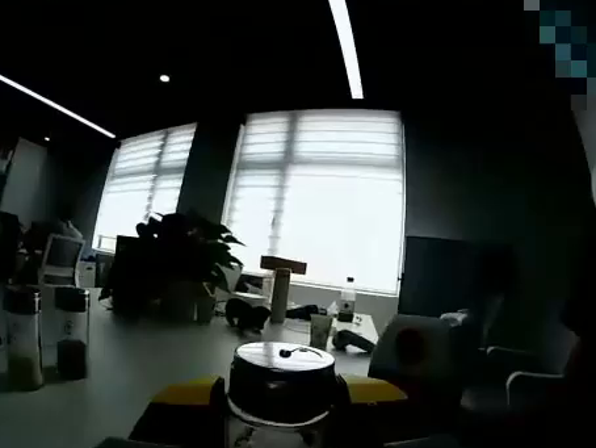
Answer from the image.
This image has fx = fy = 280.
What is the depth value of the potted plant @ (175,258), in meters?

0.84 m.

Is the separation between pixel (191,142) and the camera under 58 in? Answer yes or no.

No.

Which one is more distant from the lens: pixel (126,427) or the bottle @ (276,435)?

Pixel (126,427).

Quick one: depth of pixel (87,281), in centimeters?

232 cm.

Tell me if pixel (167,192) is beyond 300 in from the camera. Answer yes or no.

No.

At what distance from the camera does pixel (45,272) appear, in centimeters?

161 cm.

